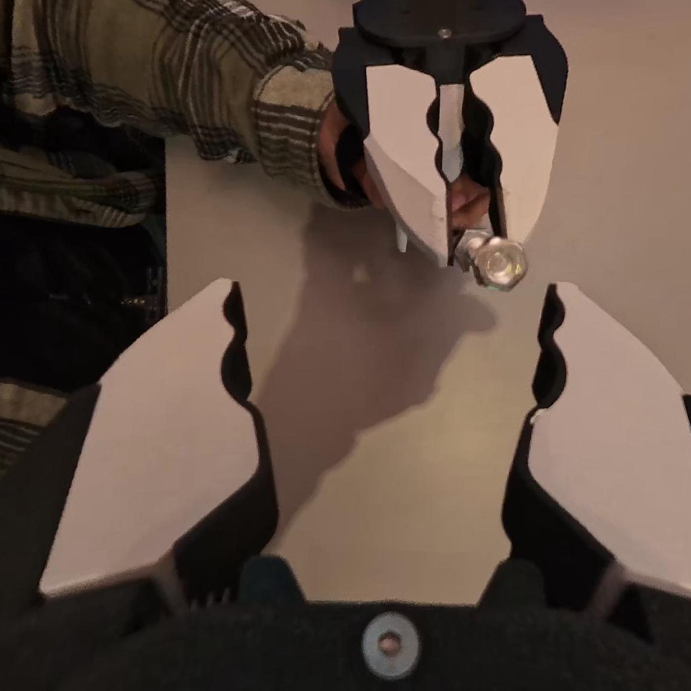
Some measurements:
<question>Estimate the camera's range to the grey tabletop located at (690, 53). [centimetres] A rough figure will do. Digits only.</question>
<answer>29</answer>
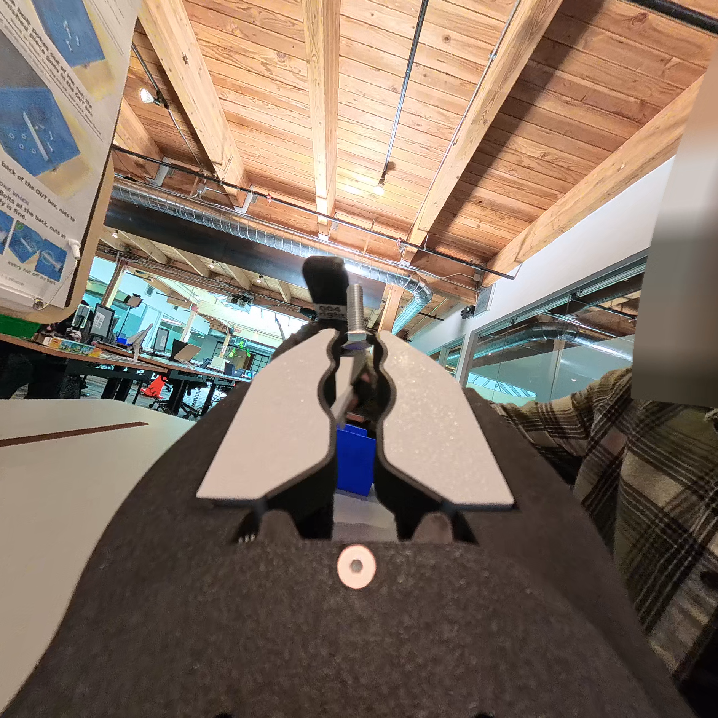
<question>Estimate the camera's range to the blue bin located at (355, 461). [centimetres] A rough figure will do. Digits only.</question>
<answer>56</answer>
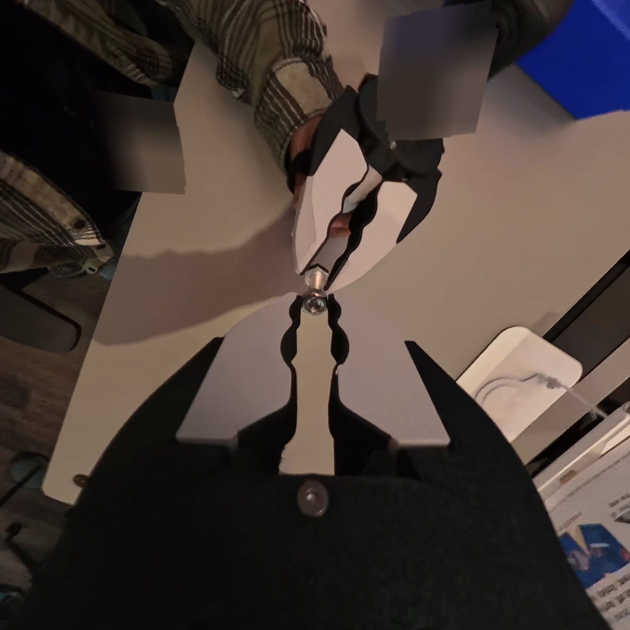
<question>Estimate the camera's range to the nut located at (314, 304). [centimetres] A rough figure will do. Digits only.</question>
<answer>14</answer>
